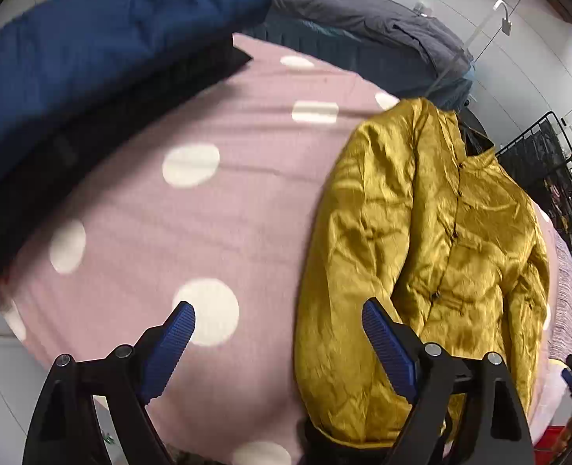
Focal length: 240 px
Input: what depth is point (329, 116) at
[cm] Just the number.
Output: 36.0
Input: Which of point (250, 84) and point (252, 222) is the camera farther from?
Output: point (250, 84)
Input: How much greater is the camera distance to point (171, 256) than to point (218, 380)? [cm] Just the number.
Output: 3.6
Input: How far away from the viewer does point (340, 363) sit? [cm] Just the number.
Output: 19.5
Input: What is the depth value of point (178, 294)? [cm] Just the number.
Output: 23.9
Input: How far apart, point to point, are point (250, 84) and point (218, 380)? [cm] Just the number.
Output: 43.5
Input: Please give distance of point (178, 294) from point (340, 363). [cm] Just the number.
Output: 18.0
